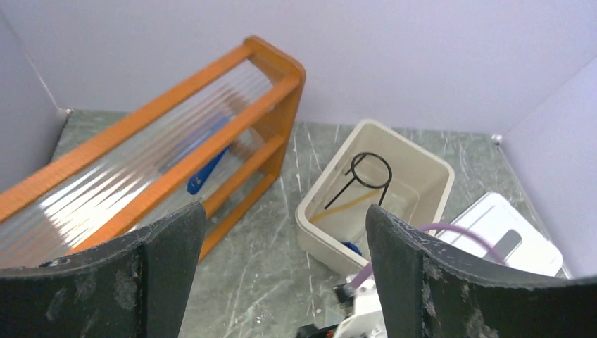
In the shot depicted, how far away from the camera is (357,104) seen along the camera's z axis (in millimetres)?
756

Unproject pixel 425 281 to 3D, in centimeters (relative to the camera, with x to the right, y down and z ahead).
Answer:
(3.4, 2.9, 8.0)

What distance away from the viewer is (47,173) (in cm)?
28.6

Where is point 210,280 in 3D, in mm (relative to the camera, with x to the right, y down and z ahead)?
(-154, 195, 539)

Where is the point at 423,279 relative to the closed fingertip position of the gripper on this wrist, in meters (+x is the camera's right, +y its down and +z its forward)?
(0.040, 0.012, -0.068)

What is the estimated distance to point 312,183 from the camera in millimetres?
690

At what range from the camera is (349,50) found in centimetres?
62.5

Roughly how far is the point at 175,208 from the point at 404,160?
1.497 feet

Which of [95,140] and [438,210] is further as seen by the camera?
[438,210]

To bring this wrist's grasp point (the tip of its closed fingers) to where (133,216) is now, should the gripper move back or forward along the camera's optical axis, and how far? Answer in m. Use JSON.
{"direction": "forward", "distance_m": 0.131}

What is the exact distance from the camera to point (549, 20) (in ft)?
1.980

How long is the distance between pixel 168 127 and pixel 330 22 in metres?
0.373

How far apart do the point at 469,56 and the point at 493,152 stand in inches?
13.30

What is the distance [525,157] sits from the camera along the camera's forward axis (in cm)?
84.9

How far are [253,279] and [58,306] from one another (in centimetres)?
52.4

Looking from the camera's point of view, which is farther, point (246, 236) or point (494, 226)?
point (494, 226)

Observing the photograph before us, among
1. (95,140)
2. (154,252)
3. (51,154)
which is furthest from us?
(51,154)

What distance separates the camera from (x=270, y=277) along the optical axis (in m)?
0.561

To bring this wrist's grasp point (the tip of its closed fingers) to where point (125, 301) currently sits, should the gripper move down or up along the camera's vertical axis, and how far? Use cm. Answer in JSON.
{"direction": "down", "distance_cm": 1.7}

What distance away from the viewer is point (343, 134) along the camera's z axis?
0.791 metres

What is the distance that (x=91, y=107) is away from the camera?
690mm

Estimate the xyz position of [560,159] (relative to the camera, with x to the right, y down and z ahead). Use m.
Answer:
(0.662, -0.029, 0.756)

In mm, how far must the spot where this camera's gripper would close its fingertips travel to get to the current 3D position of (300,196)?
519

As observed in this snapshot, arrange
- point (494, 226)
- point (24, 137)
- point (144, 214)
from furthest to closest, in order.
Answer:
point (494, 226)
point (24, 137)
point (144, 214)

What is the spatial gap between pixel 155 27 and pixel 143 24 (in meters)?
0.021

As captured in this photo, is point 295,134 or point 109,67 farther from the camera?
point 295,134

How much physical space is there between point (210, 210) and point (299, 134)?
14.80 inches
